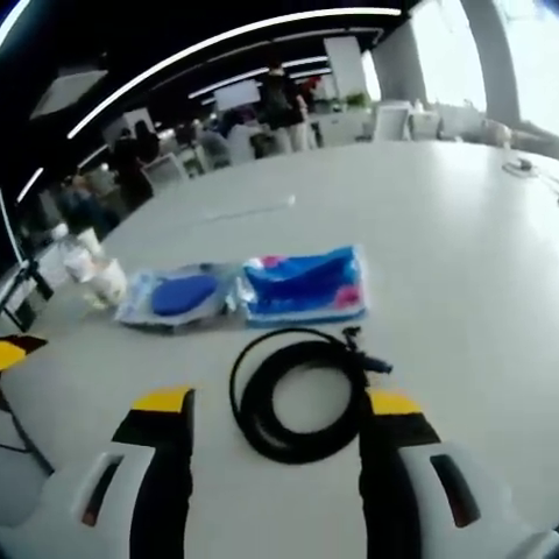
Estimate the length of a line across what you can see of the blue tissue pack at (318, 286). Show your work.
True span: about 13.5 cm
Endpoints: (239, 296), (362, 281)
Span in pixels = sqrt((362 - 239)^2 + (296 - 281)^2) = 124 px
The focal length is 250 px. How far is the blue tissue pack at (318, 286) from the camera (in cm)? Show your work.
Depth = focal length * true span / span in pixels = 250 * 13.5 / 124 = 27.2 cm
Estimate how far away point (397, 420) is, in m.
0.073
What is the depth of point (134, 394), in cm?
22.6
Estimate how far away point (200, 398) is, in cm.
20.8
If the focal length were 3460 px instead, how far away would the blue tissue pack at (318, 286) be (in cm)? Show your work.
Depth = focal length * true span / span in pixels = 3460 * 13.5 / 124 = 376.7 cm
